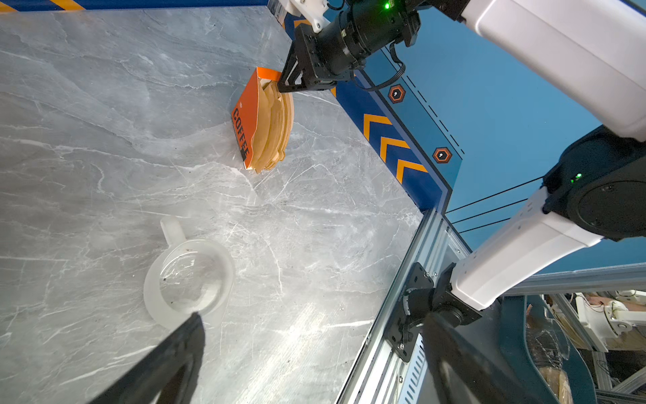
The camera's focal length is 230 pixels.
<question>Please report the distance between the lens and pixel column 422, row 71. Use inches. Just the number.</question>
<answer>21.5</answer>
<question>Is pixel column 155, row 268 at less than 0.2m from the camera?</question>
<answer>Nope.</answer>
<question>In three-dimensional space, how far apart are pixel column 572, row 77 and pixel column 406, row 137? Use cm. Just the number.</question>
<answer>45.4</answer>
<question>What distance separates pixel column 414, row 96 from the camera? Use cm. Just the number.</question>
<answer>58.1</answer>
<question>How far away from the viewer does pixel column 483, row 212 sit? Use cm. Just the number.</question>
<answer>61.7</answer>
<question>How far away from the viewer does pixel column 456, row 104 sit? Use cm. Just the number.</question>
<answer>53.7</answer>
